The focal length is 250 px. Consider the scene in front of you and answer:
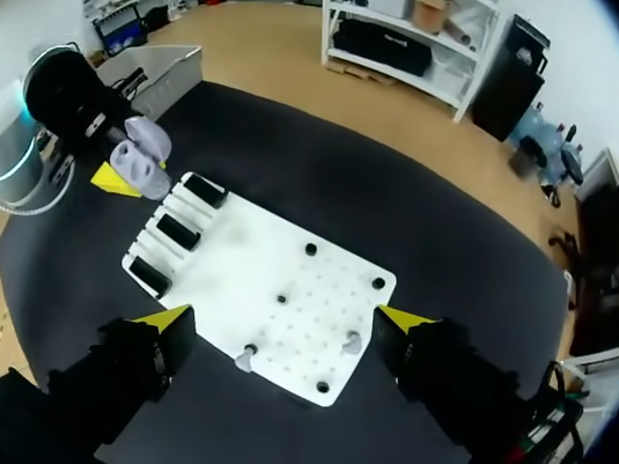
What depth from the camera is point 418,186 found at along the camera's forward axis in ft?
1.022

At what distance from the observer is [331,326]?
23.5 centimetres

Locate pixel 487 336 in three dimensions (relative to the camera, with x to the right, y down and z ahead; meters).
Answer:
(0.234, 0.136, 0.234)

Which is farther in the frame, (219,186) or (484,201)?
(484,201)

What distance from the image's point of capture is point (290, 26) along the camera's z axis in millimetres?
1993

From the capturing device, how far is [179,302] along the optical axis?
9.21 inches

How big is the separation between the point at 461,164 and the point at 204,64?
86.23 inches

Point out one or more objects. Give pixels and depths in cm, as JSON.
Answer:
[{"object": "case", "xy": [140, 162], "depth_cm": 12.7}, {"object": "board", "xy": [282, 267], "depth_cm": 25.6}]

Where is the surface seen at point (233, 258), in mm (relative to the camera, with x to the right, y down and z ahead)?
(-83, 29, 257)

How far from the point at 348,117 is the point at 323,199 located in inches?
51.54

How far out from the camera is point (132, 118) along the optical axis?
0.397ft

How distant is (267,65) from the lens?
161.5 centimetres

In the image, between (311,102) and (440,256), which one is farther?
(311,102)

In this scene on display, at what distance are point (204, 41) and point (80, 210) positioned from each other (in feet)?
8.865

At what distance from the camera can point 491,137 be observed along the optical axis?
1451 millimetres

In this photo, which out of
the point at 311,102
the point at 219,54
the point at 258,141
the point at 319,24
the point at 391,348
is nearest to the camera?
the point at 391,348

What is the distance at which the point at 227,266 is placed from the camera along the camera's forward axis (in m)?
0.253

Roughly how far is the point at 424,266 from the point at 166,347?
0.273 meters
